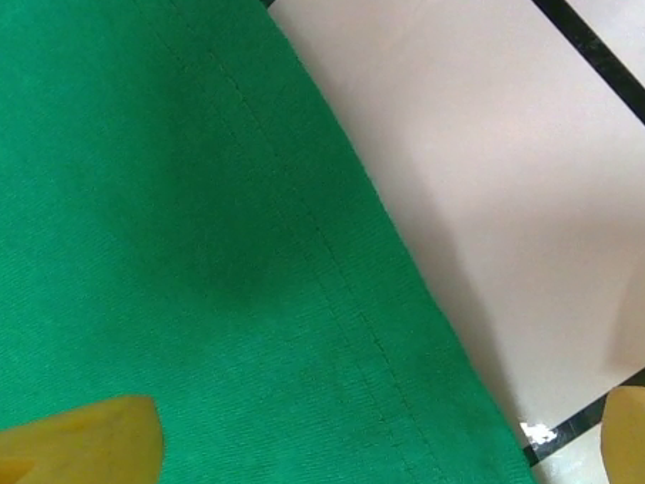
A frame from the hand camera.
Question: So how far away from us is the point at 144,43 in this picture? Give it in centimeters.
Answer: 11.2

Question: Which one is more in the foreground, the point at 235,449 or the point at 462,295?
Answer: point at 462,295

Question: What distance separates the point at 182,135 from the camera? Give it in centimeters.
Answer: 11.4

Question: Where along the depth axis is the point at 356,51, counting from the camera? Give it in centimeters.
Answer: 10.1

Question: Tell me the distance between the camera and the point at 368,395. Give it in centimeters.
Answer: 11.3

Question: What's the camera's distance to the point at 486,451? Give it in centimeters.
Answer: 10.8

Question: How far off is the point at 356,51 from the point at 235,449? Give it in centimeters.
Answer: 8.6

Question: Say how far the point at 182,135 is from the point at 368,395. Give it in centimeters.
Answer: 6.4

